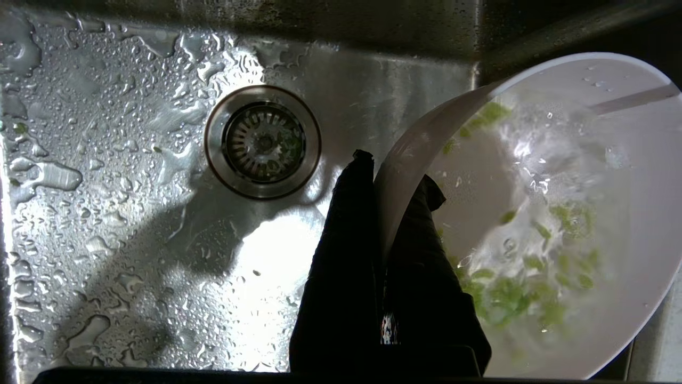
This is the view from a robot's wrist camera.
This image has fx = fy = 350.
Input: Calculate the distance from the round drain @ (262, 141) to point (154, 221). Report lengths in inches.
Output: 5.2
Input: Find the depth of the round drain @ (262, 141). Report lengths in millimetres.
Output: 356
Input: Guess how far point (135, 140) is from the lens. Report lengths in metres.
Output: 0.326
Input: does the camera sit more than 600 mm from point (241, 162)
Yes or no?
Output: no
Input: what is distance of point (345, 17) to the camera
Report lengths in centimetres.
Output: 30.4
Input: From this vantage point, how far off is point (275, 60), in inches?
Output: 13.5
